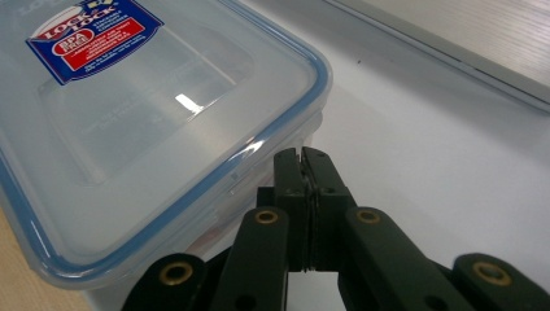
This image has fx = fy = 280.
The real-world distance between the spot at (x=513, y=101) and the spot at (x=500, y=139) is approximately 3.3 centimeters.
The spot at (x=79, y=80) and the spot at (x=340, y=147) are 19.0 centimeters apart.
Judging by eye, the spot at (x=340, y=147) is 17.5 centimeters from the camera.
Along the camera's viewing axis, the spot at (x=513, y=101) is 18.2 centimeters out.
From where the picture was taken, the spot at (x=370, y=156) is about 17.0 centimeters away.
The spot at (x=79, y=80) and the spot at (x=490, y=262) differ in depth, and the closer of them is the spot at (x=490, y=262).
The straight-line distance between the spot at (x=370, y=156) and the spot at (x=490, y=262) is 11.6 centimeters.
